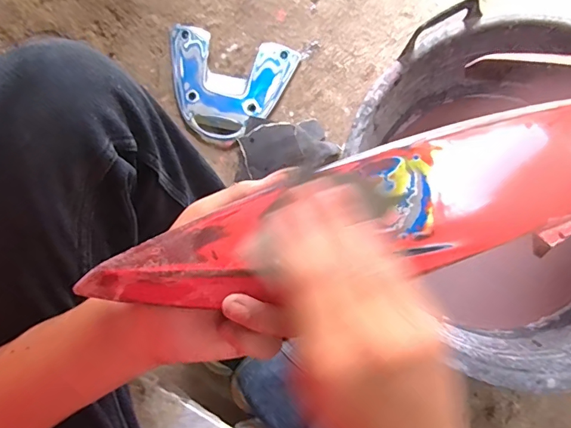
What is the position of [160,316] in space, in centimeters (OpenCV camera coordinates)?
(-7.3, 6.0, 25.9)

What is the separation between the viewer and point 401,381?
0.682 ft

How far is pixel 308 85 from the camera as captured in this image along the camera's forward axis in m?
0.769

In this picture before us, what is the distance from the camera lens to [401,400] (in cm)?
21.1

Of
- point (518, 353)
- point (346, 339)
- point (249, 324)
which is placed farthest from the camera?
point (518, 353)

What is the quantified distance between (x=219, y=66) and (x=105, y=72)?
0.487 m

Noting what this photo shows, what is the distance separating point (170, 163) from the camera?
378 millimetres

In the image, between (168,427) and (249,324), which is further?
(168,427)

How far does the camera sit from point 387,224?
0.876 ft

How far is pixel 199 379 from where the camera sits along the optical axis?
2.220 feet

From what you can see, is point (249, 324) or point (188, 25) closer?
point (249, 324)

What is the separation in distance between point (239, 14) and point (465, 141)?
1.998 feet

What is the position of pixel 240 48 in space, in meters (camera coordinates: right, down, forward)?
(-0.077, -0.282, 0.776)

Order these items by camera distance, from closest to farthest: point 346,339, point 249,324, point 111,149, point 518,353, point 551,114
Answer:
point 346,339 < point 249,324 < point 111,149 < point 551,114 < point 518,353

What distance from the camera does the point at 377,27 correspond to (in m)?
0.799

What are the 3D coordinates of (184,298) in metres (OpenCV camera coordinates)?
(-0.058, 0.048, 0.254)

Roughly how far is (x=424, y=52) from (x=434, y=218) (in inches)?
14.61

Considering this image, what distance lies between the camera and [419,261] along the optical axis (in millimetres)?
276

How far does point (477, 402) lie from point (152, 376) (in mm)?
484

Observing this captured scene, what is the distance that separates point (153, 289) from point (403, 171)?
16.4 cm

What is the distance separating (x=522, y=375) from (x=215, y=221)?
0.441 m

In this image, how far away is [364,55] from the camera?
0.786m
